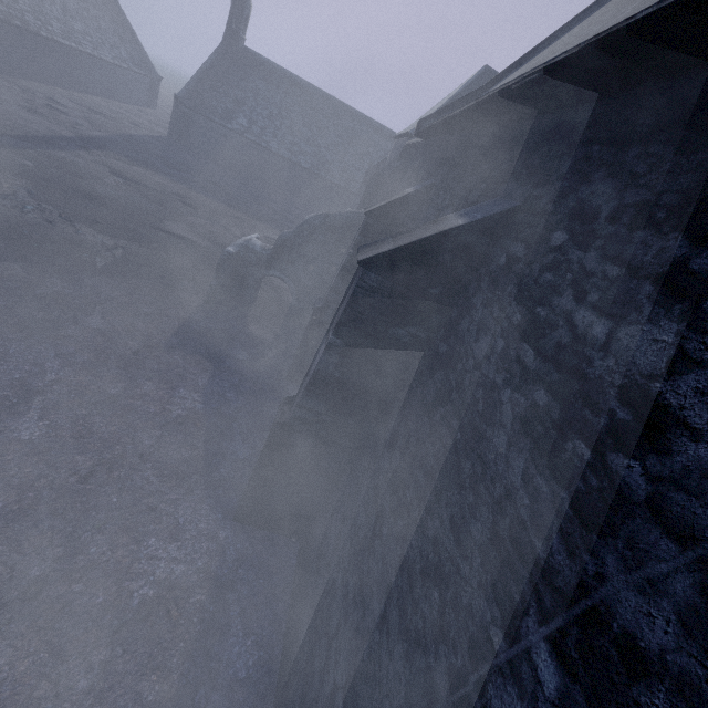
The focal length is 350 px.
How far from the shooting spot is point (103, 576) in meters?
4.55

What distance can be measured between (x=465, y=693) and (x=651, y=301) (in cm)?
222

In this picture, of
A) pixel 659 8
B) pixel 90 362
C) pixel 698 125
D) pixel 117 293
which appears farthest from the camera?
pixel 117 293

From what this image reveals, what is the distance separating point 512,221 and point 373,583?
3.61m

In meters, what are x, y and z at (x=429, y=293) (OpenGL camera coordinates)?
(0.82, 0.65, -3.82)

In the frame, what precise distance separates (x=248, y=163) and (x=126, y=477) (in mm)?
32157

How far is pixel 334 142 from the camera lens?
107 feet

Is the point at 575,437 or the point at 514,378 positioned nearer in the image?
the point at 575,437

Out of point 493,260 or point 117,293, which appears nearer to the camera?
point 493,260

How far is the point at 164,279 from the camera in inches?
438

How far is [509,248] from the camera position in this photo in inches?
129

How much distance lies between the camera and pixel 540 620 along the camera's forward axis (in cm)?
163

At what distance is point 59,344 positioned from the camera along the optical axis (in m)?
7.25

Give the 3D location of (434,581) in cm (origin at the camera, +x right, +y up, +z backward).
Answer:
(55, -156, -242)

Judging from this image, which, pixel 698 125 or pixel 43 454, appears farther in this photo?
pixel 43 454

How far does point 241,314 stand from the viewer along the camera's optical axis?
1146 cm

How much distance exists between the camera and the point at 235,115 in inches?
1190

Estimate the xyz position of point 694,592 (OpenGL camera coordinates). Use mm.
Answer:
(1136, -796, -1183)

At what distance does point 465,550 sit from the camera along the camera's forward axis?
2.26m

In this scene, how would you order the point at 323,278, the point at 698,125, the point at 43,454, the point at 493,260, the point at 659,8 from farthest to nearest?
the point at 323,278
the point at 43,454
the point at 493,260
the point at 698,125
the point at 659,8

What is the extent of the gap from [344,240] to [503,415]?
9.65m

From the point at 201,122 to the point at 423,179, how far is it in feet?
98.0

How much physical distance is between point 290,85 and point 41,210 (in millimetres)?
29918
